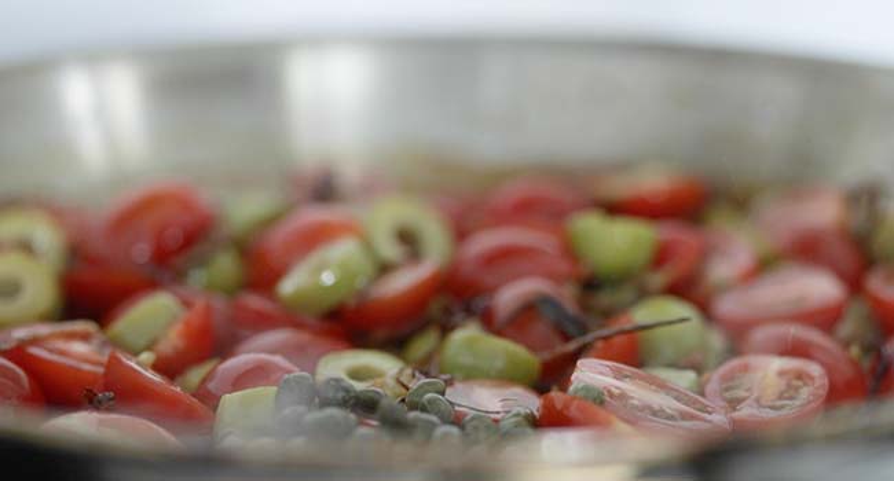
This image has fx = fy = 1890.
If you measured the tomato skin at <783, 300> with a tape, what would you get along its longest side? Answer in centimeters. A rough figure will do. 3 cm.
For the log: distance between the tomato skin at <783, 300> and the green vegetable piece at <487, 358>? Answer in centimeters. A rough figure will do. Best guess: 8 cm.
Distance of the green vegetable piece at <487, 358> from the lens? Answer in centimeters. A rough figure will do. The depth is 39 cm.
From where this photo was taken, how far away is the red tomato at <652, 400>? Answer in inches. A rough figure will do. 14 in, roughly.
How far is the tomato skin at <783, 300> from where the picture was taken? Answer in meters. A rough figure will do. About 0.42 m from the camera.
